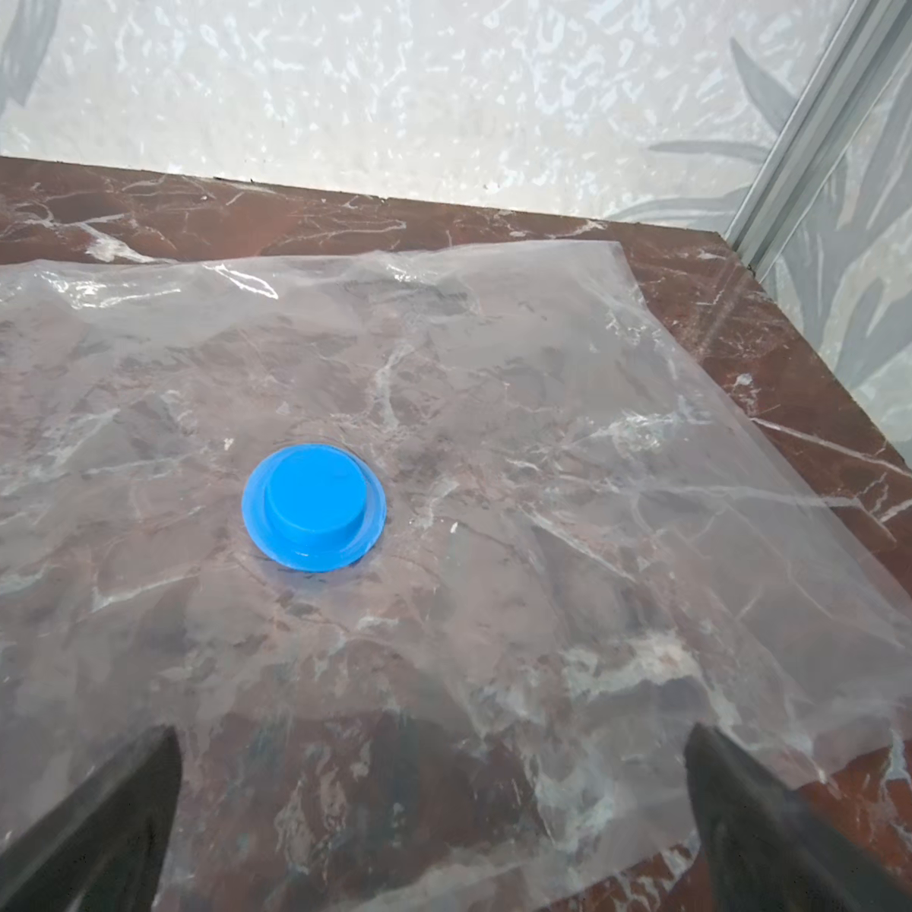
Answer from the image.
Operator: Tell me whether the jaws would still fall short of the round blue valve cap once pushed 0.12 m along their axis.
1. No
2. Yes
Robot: 1.
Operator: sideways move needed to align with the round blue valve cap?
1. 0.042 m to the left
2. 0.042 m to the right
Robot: 1.
